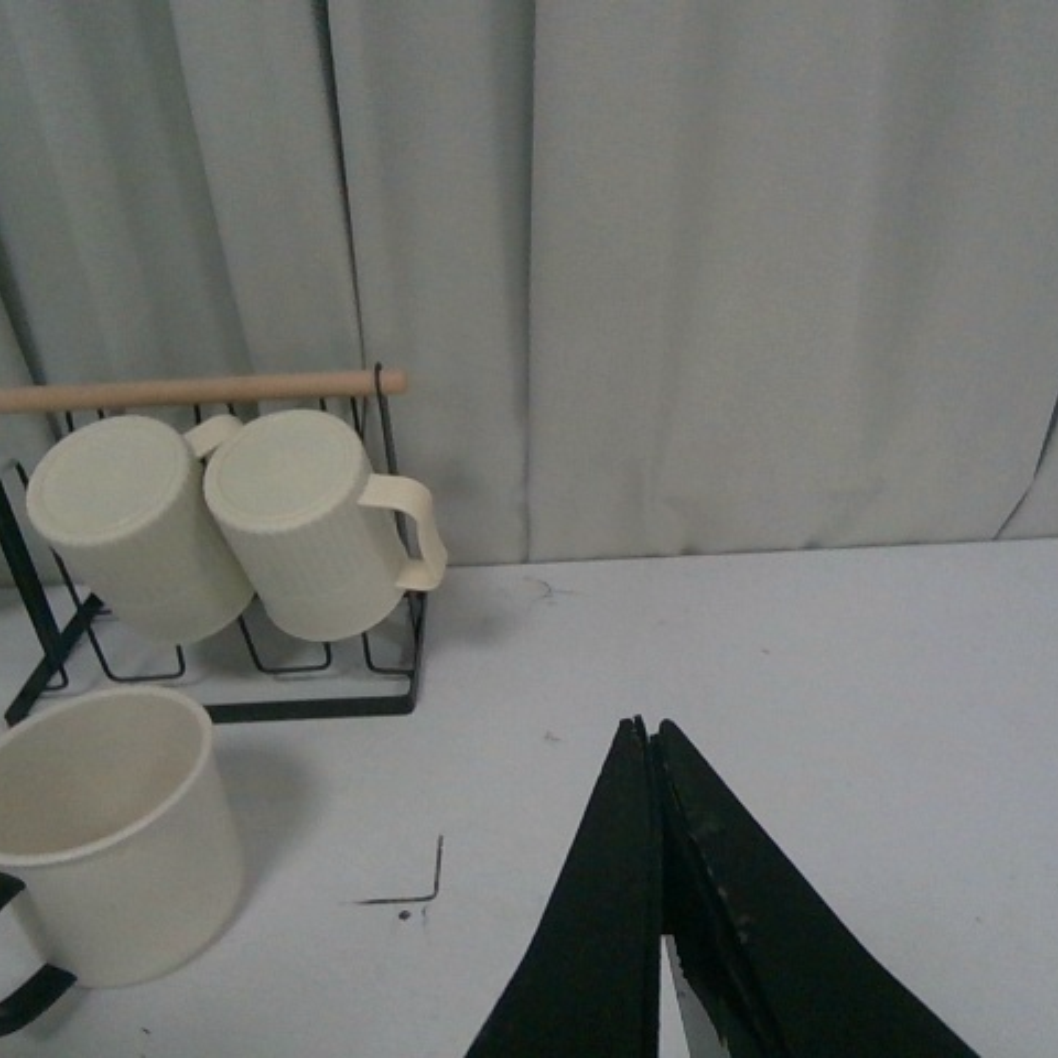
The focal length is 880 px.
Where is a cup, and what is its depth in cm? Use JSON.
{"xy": [95, 814], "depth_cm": 39.1}
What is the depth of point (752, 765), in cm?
45.3
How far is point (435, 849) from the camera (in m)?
0.411
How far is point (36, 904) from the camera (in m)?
0.316
